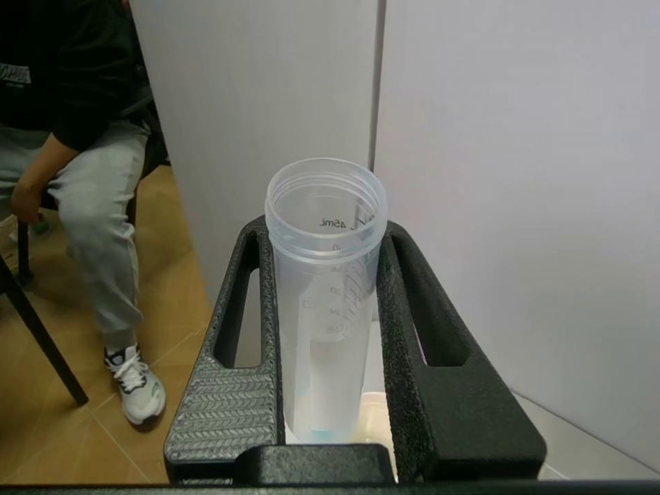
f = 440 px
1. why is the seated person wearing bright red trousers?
they're not red, they're light grey
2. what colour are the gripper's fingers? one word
black
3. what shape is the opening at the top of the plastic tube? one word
round
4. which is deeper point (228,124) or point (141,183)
point (141,183)
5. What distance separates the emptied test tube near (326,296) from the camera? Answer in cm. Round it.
12 cm
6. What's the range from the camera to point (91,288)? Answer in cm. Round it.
114 cm
